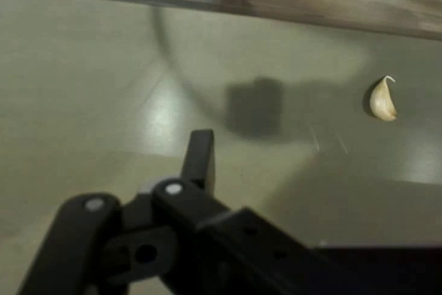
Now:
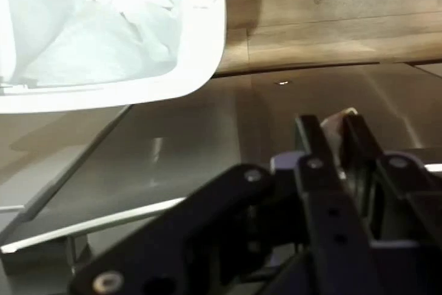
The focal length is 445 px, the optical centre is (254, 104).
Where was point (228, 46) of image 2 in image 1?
out of view
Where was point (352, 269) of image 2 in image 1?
on the gripper
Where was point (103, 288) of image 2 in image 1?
on the gripper
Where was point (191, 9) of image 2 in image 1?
out of view
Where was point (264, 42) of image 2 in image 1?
out of view
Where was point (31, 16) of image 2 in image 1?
out of view
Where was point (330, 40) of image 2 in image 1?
out of view
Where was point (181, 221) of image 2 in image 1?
on the gripper
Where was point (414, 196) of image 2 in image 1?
on the gripper
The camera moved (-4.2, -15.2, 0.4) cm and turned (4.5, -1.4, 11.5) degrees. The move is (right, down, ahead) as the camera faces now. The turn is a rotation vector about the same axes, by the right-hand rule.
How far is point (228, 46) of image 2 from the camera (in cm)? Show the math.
Same point in image 1: out of view, so can't triangulate
Depth ≈ 114.6 cm
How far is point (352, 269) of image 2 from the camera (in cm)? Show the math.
Same point in image 1: it moves with the camera, so can't triangulate
Depth ≈ 7.8 cm
